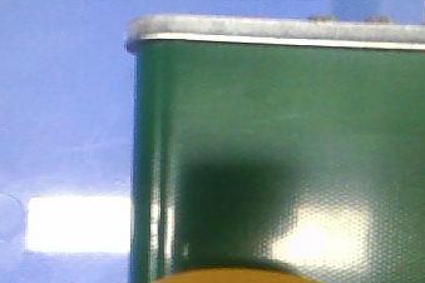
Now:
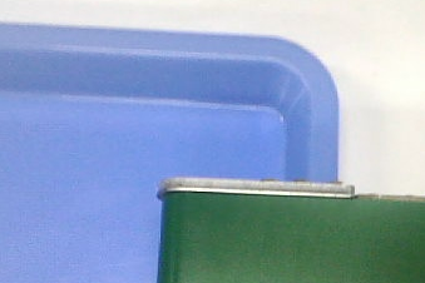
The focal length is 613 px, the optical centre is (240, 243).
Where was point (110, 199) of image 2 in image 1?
[58, 46]
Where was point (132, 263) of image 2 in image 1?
[97, 148]
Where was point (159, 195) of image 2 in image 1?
[130, 46]
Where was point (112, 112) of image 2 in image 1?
out of view
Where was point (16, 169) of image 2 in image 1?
out of view
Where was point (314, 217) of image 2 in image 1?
[402, 85]
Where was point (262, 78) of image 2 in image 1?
out of view
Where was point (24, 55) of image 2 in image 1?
out of view
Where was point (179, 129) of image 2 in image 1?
out of view
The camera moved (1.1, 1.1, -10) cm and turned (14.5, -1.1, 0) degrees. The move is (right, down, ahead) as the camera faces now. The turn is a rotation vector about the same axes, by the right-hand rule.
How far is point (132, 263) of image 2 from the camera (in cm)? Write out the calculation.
Match in image 1: (97, 148)
Lens distortion: small
Without the rotation = (97, 148) rotated by (-14.5, 1.1, 0) degrees = (110, 304)
Disparity in y = 304 - 263 = 41 px
Pixels from centre = 304 - 243 = 61 px
Depth = (focal length * move down - pixels from centre * move ahead) / disparity = (613 * 1.1 - 61 * (-10)) / 41 = (674.3 - (-610)) / 41 = 1284.3 / 41 = 31.3 cm
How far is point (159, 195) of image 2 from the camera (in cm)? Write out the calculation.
Match in image 1: (130, 46)
Lens distortion: small
Without the rotation = (130, 46) rotated by (-14.5, 1.1, 0) degrees = (147, 208)
Disparity in y = 208 - 195 = 13 px
Pixels from centre = 208 - 243 = -35 px
Depth = (focal length * move down - pixels from centre * move ahead) / disparity = (613 * 1.1 - (-35) * (-10)) / 13 = (674.3 - 350) / 13 = 324.3 / 13 = 24.9 cm
